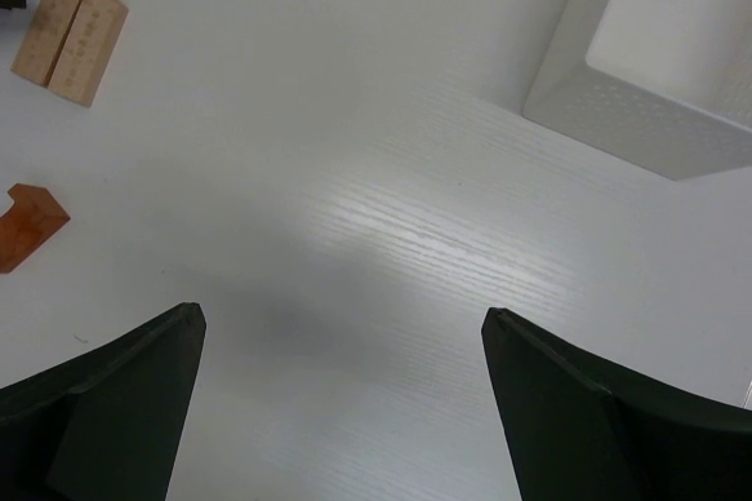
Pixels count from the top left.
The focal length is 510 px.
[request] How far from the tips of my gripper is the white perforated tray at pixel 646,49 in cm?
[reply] ~32.4 centimetres
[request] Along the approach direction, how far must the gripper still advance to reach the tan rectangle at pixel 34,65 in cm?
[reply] ~23.8 centimetres
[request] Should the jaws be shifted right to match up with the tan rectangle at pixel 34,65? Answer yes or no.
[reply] no
